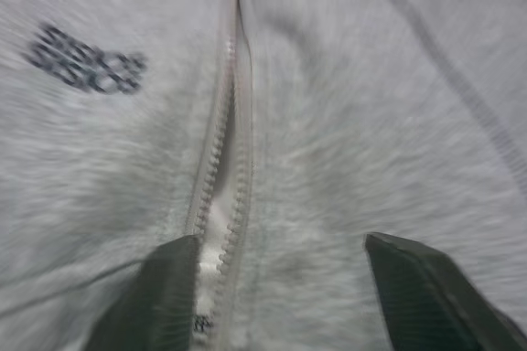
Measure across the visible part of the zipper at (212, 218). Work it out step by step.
True size ≈ 1.9 cm
Endpoints: (189, 215), (246, 224)
Size in the image = √((246 - 189)² + (224 - 215)²) = 58 px
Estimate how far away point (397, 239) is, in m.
0.09
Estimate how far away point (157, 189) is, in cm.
11.8
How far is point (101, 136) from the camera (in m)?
0.12
